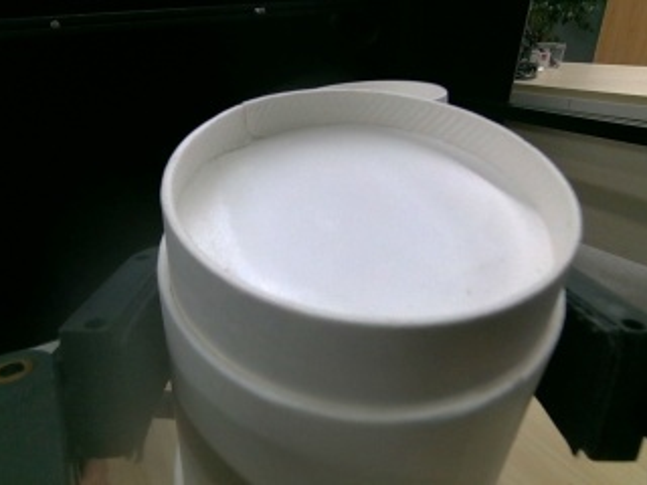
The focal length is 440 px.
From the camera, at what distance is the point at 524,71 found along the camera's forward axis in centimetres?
165.1

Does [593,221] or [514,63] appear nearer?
[514,63]

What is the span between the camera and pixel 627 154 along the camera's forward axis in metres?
1.339

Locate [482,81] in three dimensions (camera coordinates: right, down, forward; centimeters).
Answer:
(42.8, -43.7, 121.4)

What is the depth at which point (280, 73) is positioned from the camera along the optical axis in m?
1.333

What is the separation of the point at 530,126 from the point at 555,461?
140.1 cm

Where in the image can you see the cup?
(364, 233)

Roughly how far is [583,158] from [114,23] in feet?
4.702

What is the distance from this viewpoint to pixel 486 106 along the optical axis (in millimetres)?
1235

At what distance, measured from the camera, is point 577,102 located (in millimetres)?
1379

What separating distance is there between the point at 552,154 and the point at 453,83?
503 millimetres

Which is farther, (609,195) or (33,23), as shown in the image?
(609,195)

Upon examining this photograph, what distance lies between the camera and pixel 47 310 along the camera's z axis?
133.6cm

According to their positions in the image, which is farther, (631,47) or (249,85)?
(631,47)

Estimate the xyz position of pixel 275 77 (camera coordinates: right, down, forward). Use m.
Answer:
(-0.147, -0.503, 1.332)

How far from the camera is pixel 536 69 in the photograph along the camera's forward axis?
1.662 m

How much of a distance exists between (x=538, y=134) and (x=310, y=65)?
0.813m

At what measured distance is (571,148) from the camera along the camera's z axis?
1.464m
